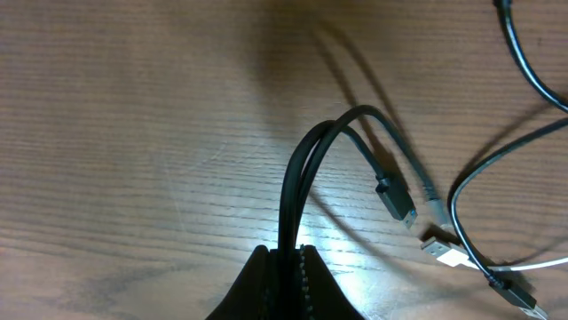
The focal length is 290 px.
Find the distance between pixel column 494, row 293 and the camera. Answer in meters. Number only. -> 0.193
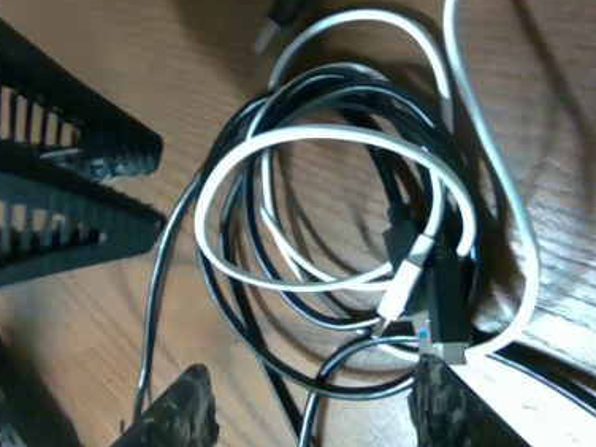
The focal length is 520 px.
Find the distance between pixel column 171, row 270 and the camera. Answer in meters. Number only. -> 0.258
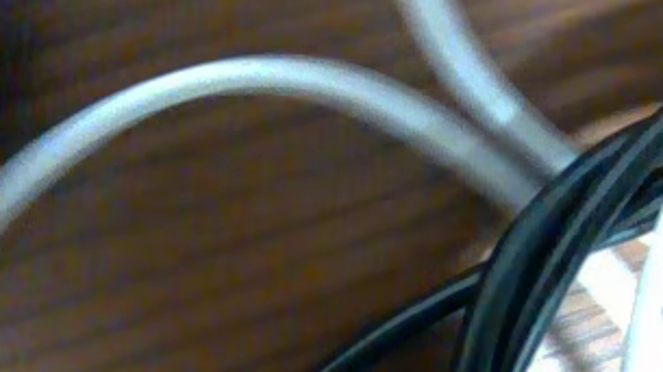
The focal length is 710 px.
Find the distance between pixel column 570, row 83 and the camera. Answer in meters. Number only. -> 0.084
